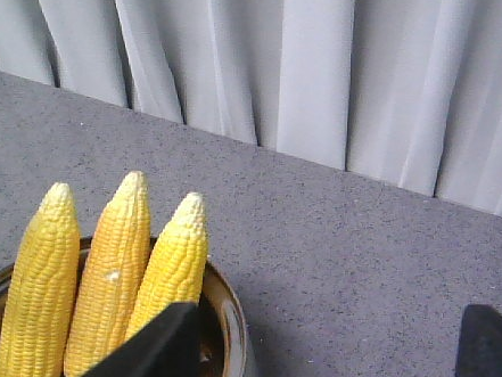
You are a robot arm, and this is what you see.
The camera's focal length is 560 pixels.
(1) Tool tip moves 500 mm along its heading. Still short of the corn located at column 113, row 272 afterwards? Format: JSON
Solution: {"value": false}
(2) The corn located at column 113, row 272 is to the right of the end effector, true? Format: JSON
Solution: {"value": false}
